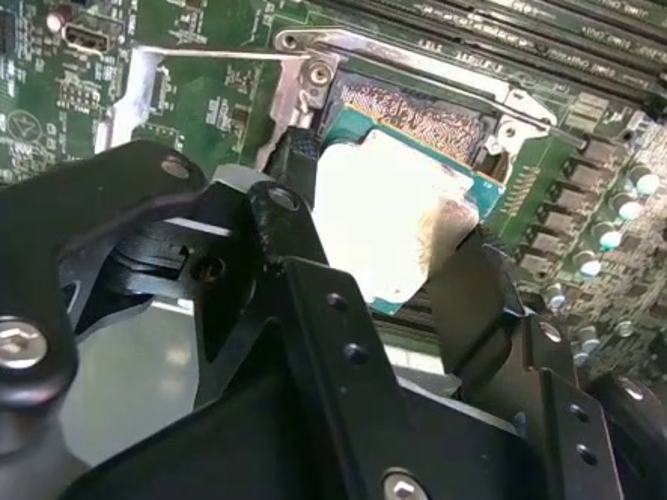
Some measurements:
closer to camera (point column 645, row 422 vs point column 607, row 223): point column 645, row 422
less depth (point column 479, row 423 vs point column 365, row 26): point column 479, row 423
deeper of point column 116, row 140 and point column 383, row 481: point column 116, row 140
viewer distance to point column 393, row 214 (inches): 6
